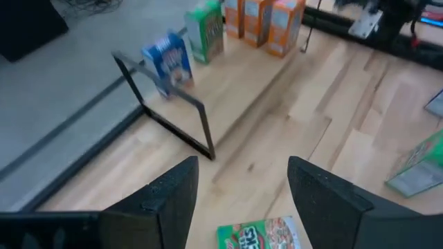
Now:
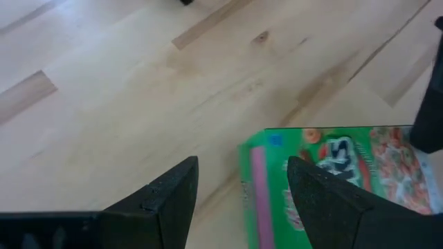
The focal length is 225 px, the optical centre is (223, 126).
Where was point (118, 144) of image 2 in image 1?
[198, 234]
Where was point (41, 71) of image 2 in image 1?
hidden
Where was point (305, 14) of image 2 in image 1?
[269, 147]
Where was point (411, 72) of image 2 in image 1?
[330, 163]
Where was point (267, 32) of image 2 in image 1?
[253, 164]
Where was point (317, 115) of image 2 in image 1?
[286, 199]
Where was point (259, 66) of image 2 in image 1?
[253, 181]
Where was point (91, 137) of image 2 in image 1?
hidden
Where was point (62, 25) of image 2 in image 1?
hidden
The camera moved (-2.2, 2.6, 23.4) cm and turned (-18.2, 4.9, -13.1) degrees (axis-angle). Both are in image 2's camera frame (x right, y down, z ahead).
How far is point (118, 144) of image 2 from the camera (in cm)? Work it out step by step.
In image 1: (198, 234)
Lens distortion: small
Without the rotation = (198, 234) rotated by (18.2, -4.9, 13.1) degrees = (167, 147)
Shift in x = 167 − 118 = 49 px
Pixels from centre = 167 − 223 = -56 px
Depth = (focal length × move right − pixels from centre × move ahead) ÷ shift = (225 × (-2.2) − (-56) × 23.4) ÷ 49 = (-495 − (-1310.4)) ÷ 49 = 815.4 ÷ 49 = 16.6 cm
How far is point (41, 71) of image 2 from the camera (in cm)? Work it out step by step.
In image 1: hidden, so can't triangulate
Depth ≈ 17.5 cm
